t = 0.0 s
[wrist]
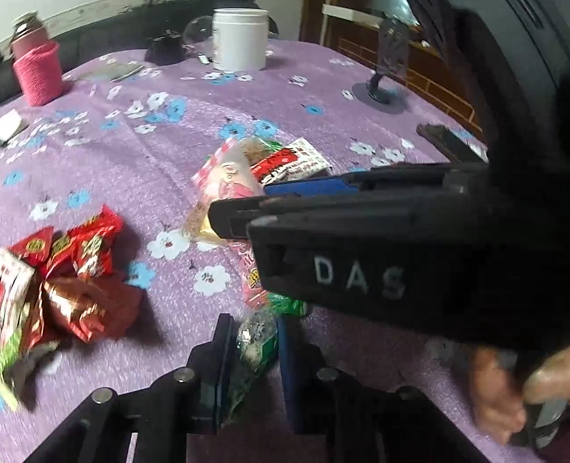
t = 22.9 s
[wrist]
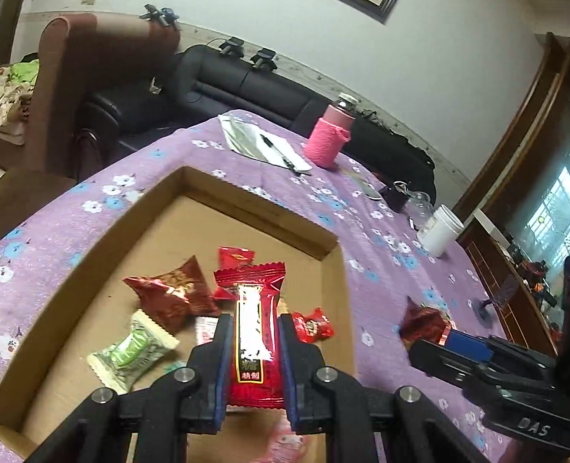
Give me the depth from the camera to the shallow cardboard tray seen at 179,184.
About 28.9 cm from the camera.

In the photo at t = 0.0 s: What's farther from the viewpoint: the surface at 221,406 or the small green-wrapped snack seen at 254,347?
The small green-wrapped snack seen at 254,347 is the more distant one.

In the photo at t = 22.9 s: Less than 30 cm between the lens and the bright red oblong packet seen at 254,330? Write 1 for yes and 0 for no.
1

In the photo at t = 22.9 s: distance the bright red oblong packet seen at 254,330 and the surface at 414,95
I'd say 192.7 cm.

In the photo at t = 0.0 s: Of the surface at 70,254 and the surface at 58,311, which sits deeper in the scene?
The surface at 70,254, I'd say.

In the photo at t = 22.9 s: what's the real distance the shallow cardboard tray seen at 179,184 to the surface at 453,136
Estimated: 200.3 cm.

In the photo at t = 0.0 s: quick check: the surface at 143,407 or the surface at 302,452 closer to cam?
I'd say the surface at 143,407.

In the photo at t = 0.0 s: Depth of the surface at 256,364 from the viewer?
It's 10.8 cm away.

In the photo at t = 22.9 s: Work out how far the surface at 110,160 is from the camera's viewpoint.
I'd estimate 105.9 cm.

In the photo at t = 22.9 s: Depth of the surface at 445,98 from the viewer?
It's roughly 148.2 cm from the lens.

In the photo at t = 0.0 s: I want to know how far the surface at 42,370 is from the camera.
The camera is 8.4 cm from the surface at 42,370.

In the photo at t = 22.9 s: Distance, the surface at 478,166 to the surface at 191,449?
That's roughly 231.5 cm.

